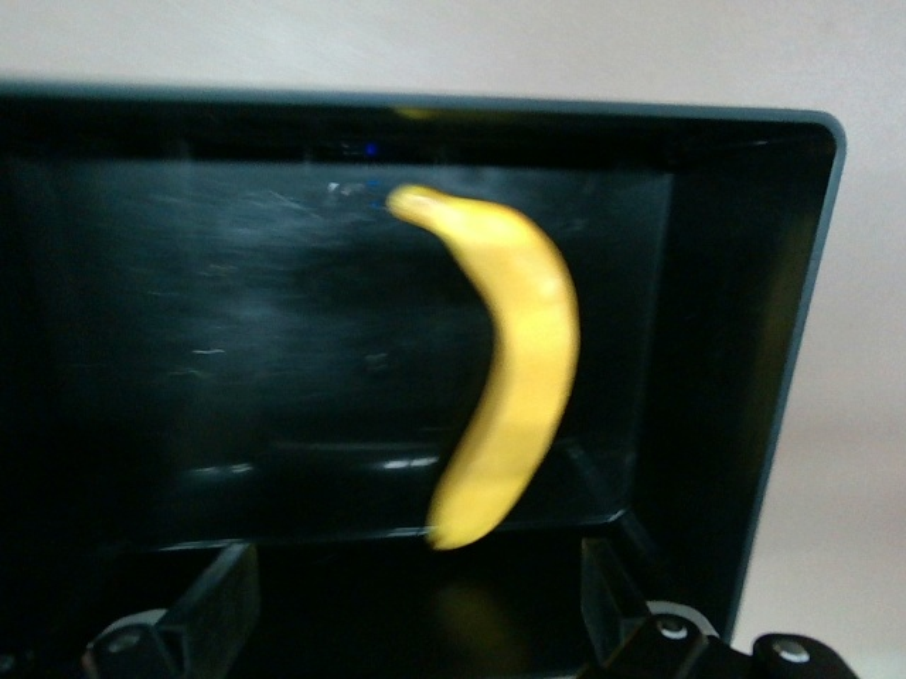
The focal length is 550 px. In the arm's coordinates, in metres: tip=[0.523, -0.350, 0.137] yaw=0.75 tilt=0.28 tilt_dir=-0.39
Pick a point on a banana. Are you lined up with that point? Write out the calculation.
Banana: pixel (517, 269)
Going straight down, the gripper lands at: (406, 377)
Offset right in the image ≈ 0.052 m
Offset up in the image ≈ 0.063 m
Image right, in the arm's axes = (cos(yaw), sin(yaw)) = (cos(0.75), sin(0.75)) = (0.732, 0.682)
Image up, in the arm's axes = (-sin(yaw), cos(yaw)) = (-0.682, 0.732)
Move = offset right × image right + offset up × image up = 0.052 × (0.732, 0.682) + 0.063 × (-0.682, 0.732) = (-0.005, 0.082) m
Target = tip + move = (0.523, -0.350) + (-0.005, 0.082) = (0.518, -0.268) m
Distance to move = √((-0.005)² + 0.082²) = 0.082 m
Lined up (within 0.02 m)? 0.082 ≥ 0.02, so no
